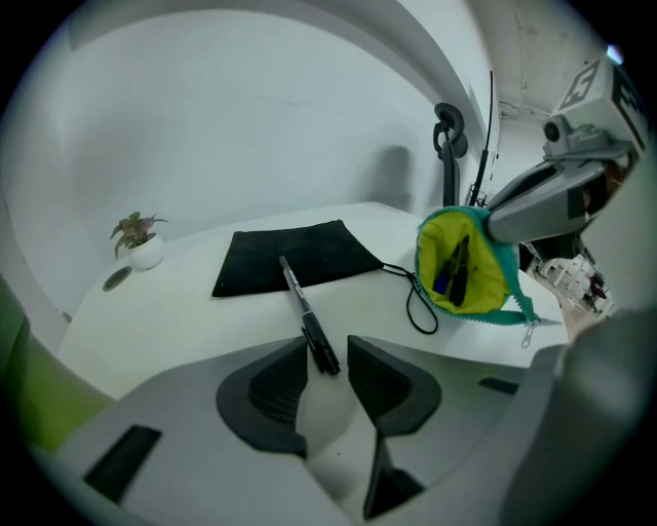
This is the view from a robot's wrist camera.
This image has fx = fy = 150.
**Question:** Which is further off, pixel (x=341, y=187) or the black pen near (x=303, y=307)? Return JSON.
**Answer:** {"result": "pixel (x=341, y=187)"}

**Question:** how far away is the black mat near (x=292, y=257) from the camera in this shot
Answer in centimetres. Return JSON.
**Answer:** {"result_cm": 20.2}

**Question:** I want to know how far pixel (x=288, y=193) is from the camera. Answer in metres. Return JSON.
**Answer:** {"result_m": 0.415}

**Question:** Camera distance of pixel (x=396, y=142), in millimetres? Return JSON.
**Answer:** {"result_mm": 548}

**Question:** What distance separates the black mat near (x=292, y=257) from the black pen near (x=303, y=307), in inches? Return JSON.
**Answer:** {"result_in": 3.4}

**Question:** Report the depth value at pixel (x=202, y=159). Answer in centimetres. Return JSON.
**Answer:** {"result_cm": 25.1}

